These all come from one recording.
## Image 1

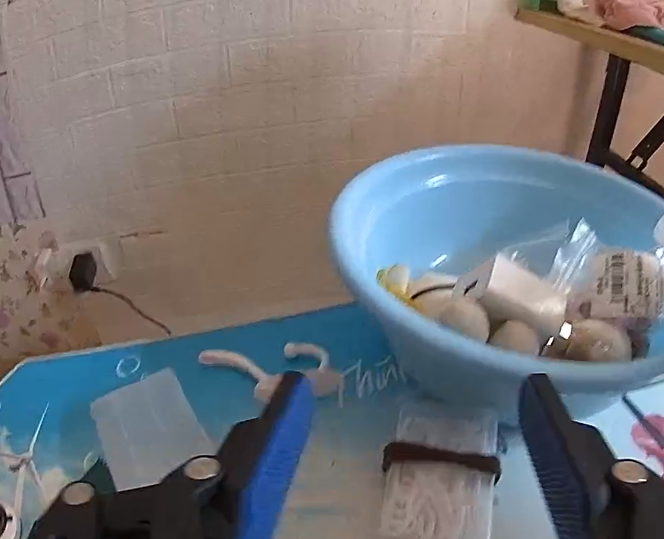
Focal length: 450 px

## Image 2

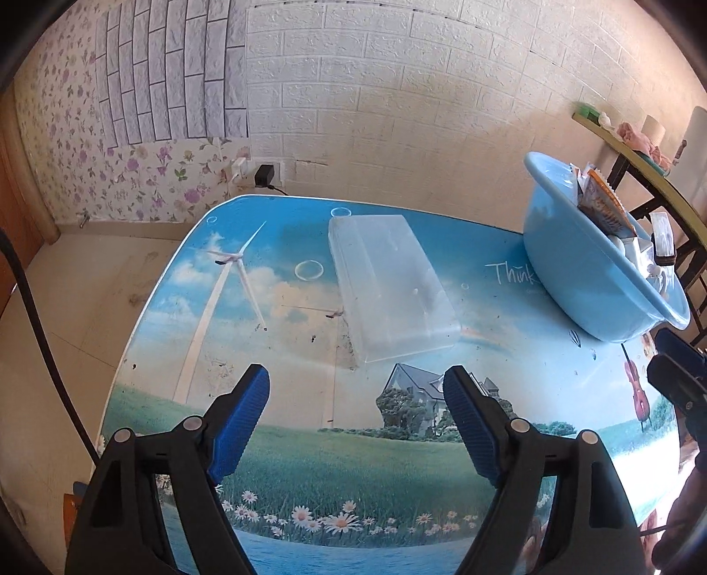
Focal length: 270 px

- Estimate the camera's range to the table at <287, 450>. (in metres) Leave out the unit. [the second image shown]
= 0.118
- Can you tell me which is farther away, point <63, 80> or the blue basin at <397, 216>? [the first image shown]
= point <63, 80>
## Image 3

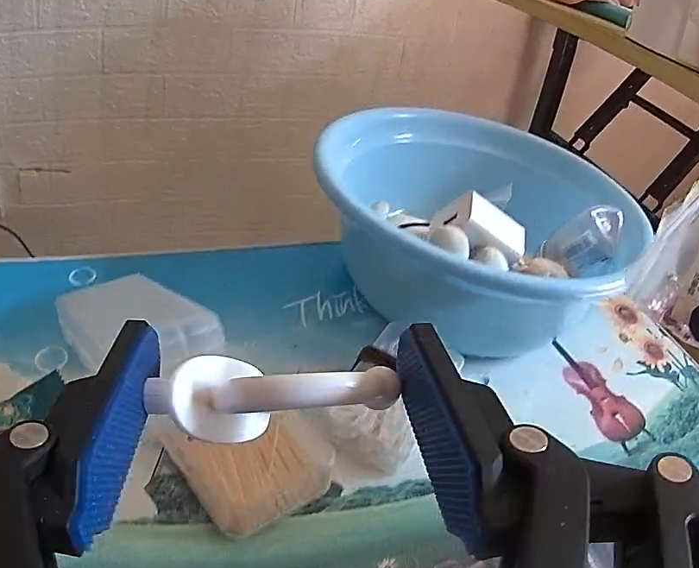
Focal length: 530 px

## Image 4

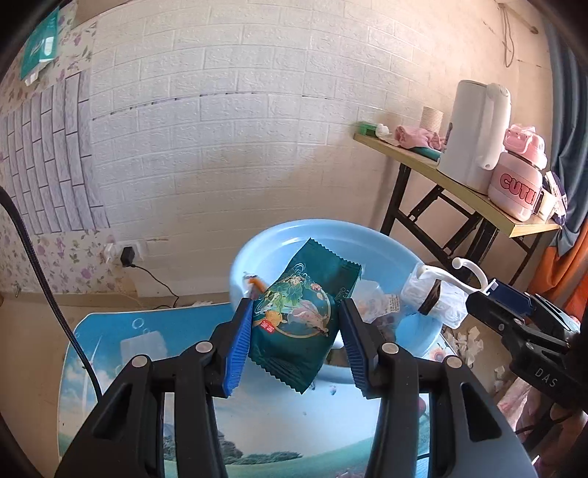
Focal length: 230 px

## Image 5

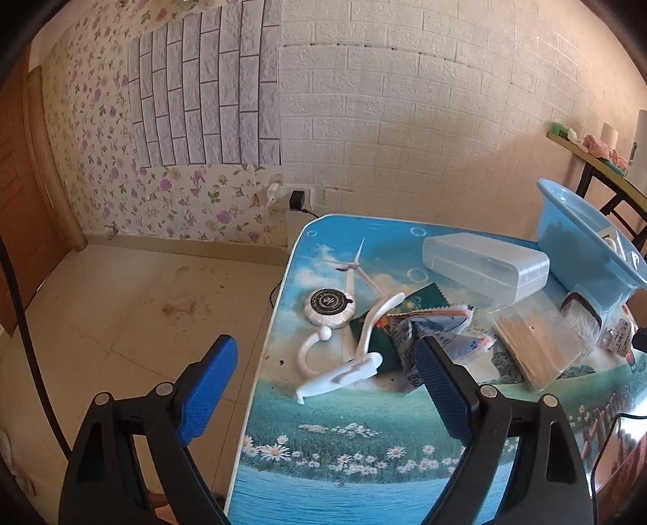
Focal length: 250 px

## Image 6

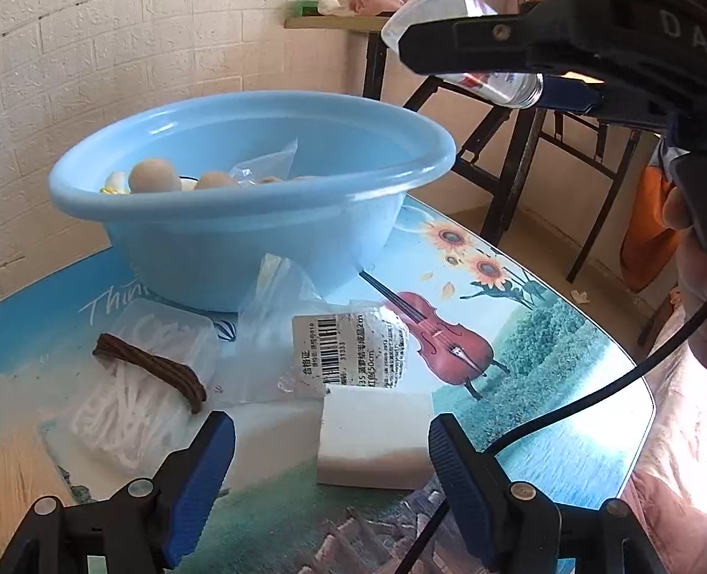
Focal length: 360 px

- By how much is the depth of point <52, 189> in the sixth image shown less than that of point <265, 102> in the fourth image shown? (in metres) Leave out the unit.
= 0.437
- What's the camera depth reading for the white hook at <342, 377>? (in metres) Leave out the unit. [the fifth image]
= 0.131
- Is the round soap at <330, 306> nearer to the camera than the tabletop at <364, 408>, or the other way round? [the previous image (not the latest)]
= tabletop
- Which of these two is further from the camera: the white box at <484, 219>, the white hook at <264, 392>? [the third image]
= white box
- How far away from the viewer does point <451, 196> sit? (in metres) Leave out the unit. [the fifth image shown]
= 0.724
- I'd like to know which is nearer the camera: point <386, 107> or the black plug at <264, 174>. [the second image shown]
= point <386, 107>
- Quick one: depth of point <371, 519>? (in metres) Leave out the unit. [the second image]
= 0.099
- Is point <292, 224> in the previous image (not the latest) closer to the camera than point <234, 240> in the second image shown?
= No.
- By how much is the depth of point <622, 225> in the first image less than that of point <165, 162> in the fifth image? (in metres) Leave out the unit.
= 0.474
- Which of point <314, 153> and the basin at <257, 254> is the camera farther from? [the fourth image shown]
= point <314, 153>
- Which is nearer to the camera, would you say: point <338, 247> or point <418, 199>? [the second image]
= point <338, 247>
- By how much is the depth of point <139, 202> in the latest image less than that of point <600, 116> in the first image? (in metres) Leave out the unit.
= 0.564
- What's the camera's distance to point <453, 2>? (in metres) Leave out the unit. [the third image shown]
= 0.796
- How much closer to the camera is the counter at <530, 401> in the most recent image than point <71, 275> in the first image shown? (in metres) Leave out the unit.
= 0.565
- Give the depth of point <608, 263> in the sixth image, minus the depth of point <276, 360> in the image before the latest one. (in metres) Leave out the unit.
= 1.074
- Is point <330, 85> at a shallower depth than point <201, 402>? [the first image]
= No.
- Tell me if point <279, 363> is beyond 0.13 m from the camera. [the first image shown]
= Yes.
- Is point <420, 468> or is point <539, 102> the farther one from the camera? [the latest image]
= point <539, 102>
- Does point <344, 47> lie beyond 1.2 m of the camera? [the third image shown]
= No.
